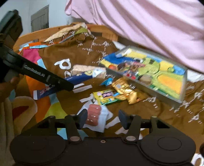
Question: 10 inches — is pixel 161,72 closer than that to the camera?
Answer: No

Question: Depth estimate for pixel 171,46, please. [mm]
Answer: It's roughly 356 millimeters from the lens.

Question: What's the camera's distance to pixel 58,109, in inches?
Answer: It's about 8 inches away.

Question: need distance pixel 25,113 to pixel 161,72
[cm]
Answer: Just about 52 centimeters.

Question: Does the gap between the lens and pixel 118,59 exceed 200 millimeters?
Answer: Yes

